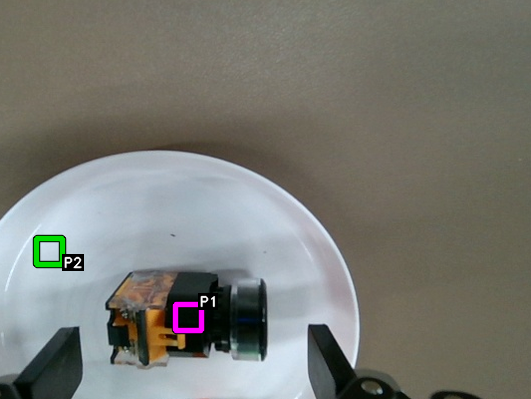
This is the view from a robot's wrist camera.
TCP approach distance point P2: 23 millimeters
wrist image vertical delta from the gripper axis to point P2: Up by 29 millimeters
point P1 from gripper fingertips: 10 millimeters
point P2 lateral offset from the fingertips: Left by 70 millimeters
